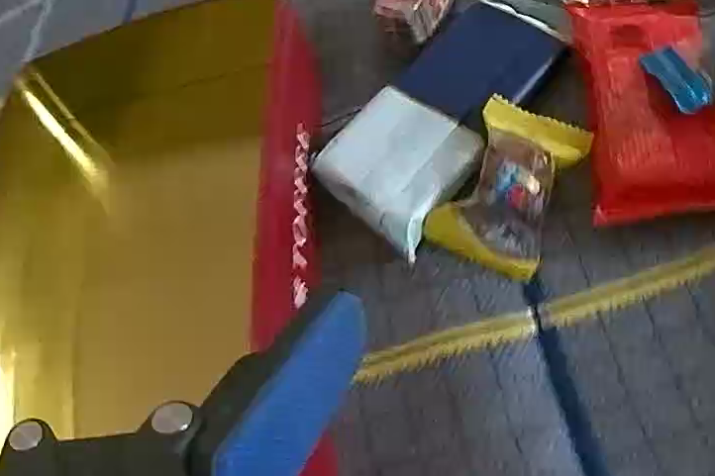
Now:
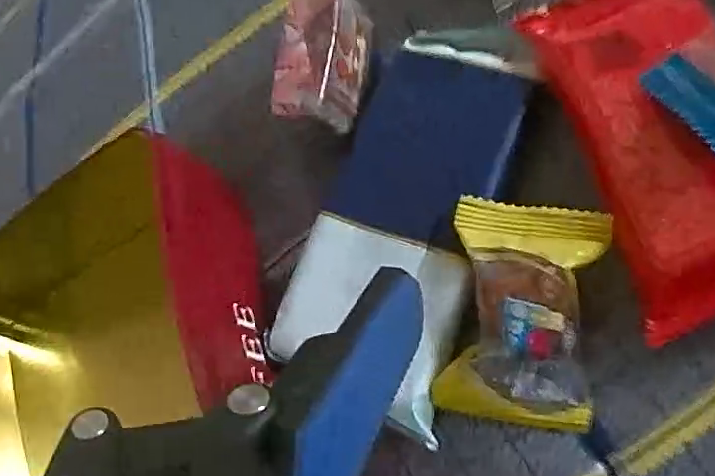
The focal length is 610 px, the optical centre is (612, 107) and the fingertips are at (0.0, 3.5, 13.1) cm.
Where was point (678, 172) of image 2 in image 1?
[648, 119]
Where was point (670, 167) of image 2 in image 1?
[644, 115]
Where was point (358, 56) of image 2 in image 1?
out of view
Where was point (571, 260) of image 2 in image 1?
[557, 152]
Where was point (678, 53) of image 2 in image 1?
[671, 47]
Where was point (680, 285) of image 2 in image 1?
[627, 192]
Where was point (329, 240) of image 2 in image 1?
[387, 105]
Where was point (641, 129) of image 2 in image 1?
[630, 85]
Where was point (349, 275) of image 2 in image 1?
[393, 131]
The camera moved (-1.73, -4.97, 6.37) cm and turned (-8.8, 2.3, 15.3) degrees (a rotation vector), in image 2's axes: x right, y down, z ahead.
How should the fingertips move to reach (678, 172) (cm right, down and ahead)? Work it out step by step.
In image 1: (648, 119)
Lens distortion: small
Without the rotation = (648, 119) rotated by (8.8, -2.3, -15.3) degrees = (613, 19)
Disparity in y = 19 - 172 = -153 px
Pixels from centre = 19 - 107 = -88 px
Depth = (focal length * move down - pixels from centre * move ahead) / disparity = (610 * (-4.97) - (-88) * 6.37) / (-153) = (-3031.7 - (-560.56)) / (-153) = -2471.14 / (-153) = 16.2 cm
Right of the camera = (x - centre x) * depth / focal length = (678 - 612) * 16.2 / 610 = 1.8 cm
Down from the camera = (y - centre y) * depth / focal length = (172 - 107) * 16.2 / 610 = 1.7 cm
Offset = (right, down, depth) - fingertips = (1.8, 1.7, 16.2) - (0.0, 3.5, 13.1) = (1.8, -1.8, 3.1) cm
Between the fingers? no
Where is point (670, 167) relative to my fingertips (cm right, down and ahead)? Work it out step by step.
In image 1: (644, 115)
Lens distortion: small
Without the rotation = (644, 115) rotated by (8.8, -2.3, -15.3) degrees = (608, 16)
Disparity in y = 16 - 167 = -151 px
Pixels from centre = 16 - 107 = -91 px
Depth = (focal length * move down - pixels from centre * move ahead) / disparity = (610 * (-4.97) - (-91) * 6.37) / (-151) = (-3031.7 - (-579.67)) / (-151) = -2452.03 / (-151) = 16.2 cm
Right of the camera = (x - centre x) * depth / focal length = (670 - 612) * 16.2 / 610 = 1.5 cm
Down from the camera = (y - centre y) * depth / focal length = (167 - 107) * 16.2 / 610 = 1.6 cm
Offset = (right, down, depth) - fingertips = (1.5, 1.6, 16.2) - (0.0, 3.5, 13.1) = (1.5, -1.9, 3.1) cm
Between the fingers? no
